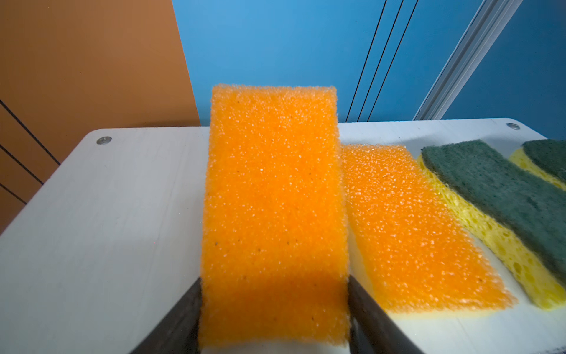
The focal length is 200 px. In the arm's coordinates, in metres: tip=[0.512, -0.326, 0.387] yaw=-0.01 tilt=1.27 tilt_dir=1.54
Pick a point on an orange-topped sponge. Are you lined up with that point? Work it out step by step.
Orange-topped sponge: at (272, 198)
Spot straight below the gripper: (274, 288)
Offset right in the image ≈ -0.003 m
Offset up in the image ≈ 0.026 m
Image right, in the arm's axes = (cos(yaw), sin(yaw)) = (cos(-0.01), sin(-0.01)) = (1.000, -0.010)
Image up, in the arm's axes = (-sin(yaw), cos(yaw)) = (0.010, 1.000)
Move = offset right · image right + offset up · image up = -0.003 · (1.000, -0.010) + 0.026 · (0.010, 1.000) = (-0.003, 0.026) m
Target = tip + move = (0.512, -0.326) + (-0.003, 0.026) = (0.509, -0.300) m
Length of the move = √((-0.003)² + 0.026²) = 0.026 m
Lined up (within 0.02 m)? 0.026 ≥ 0.02, so no
